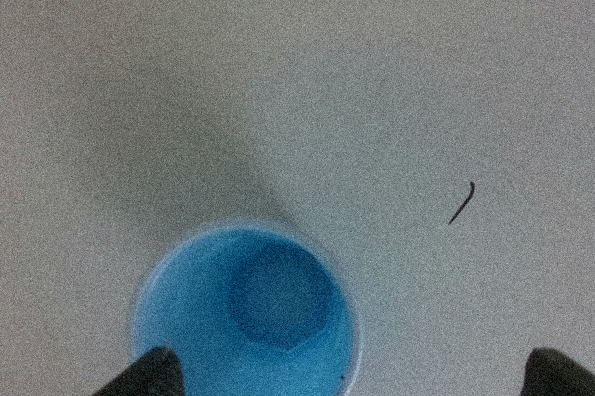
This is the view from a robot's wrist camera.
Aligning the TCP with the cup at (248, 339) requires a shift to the left.
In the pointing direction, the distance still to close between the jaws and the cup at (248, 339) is 11.8 centimetres.
